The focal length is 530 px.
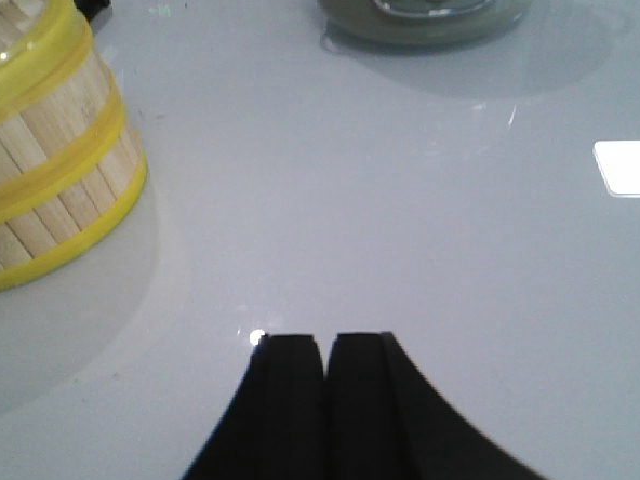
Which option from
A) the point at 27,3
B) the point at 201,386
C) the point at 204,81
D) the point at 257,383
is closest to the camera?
the point at 257,383

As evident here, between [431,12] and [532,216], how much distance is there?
0.235 metres

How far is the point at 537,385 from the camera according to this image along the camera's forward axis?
0.962 feet

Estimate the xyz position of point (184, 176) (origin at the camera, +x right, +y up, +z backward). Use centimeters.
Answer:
(-11.4, 5.3, -44.8)

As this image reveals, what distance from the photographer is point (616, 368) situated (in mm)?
296

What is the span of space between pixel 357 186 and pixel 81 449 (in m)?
0.252

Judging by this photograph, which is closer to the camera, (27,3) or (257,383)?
(257,383)

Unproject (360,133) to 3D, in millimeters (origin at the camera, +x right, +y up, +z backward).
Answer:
(35, 93, -463)

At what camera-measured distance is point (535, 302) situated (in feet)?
1.069

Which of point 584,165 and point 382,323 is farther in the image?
point 584,165

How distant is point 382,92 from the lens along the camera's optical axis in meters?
0.508

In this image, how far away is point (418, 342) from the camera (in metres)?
0.316

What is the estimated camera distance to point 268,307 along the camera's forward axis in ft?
1.135

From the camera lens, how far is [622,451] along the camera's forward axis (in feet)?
0.875

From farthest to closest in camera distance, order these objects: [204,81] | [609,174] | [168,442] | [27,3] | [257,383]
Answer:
[204,81], [609,174], [27,3], [168,442], [257,383]

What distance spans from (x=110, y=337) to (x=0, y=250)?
0.098 m

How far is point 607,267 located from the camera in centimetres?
34.0

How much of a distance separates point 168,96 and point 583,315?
42.7 cm

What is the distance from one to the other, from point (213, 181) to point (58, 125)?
12.7 cm

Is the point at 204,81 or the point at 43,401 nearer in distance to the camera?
the point at 43,401

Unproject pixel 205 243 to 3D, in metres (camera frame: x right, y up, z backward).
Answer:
(-0.084, -0.003, -0.392)

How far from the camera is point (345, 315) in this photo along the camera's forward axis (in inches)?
13.16

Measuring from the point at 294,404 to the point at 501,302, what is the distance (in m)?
0.267
